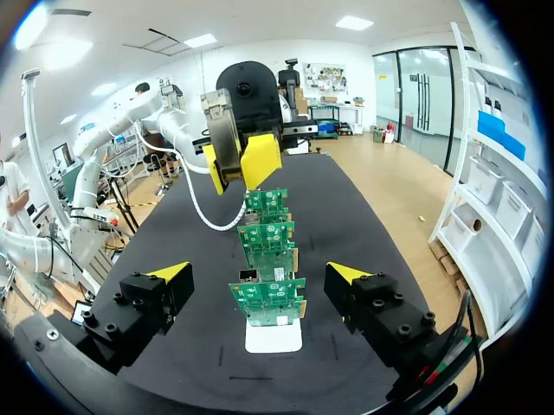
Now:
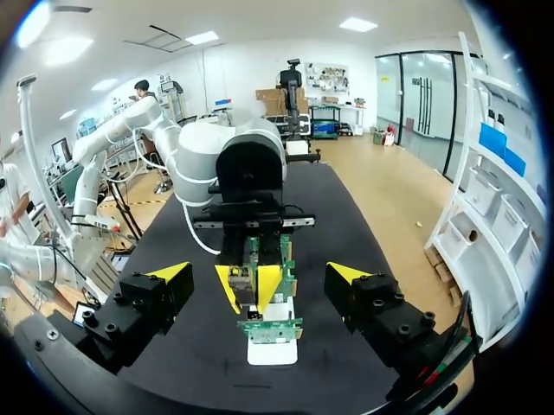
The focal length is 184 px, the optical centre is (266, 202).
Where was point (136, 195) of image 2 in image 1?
[137, 198]
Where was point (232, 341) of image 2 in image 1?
[228, 327]
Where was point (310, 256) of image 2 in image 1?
[312, 236]
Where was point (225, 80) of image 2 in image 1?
hidden
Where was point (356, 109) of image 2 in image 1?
[355, 108]
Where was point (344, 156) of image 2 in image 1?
[344, 154]
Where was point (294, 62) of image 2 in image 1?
[292, 62]
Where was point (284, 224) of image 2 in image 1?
moved
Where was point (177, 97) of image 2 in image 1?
[176, 100]
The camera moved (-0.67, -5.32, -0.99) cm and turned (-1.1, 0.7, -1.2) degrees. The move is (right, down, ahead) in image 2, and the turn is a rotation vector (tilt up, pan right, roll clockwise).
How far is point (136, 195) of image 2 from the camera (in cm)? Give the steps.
Same point in image 1: (137, 198)
Lens distortion: too large to triangulate
Depth ≈ 239.8 cm
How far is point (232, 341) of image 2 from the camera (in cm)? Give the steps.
Same point in image 1: (228, 327)
Lens distortion: too large to triangulate
Depth ≈ 24.2 cm
